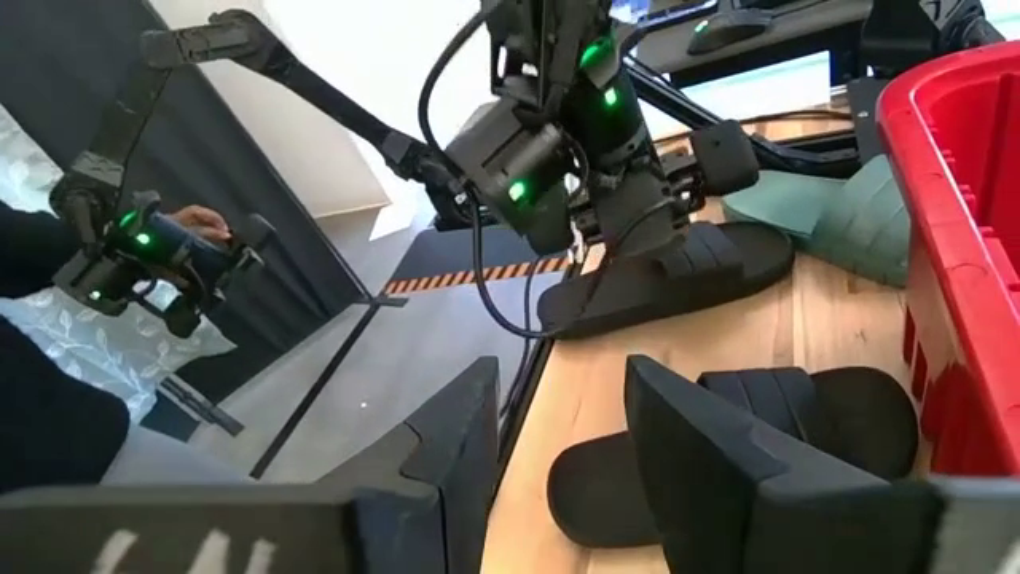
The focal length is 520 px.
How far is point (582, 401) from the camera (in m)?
0.498
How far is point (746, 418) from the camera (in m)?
0.076
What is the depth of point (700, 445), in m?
0.071
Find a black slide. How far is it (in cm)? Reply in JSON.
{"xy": [721, 263], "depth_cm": 48.9}
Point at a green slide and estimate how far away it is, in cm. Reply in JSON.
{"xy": [845, 220], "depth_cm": 48.9}
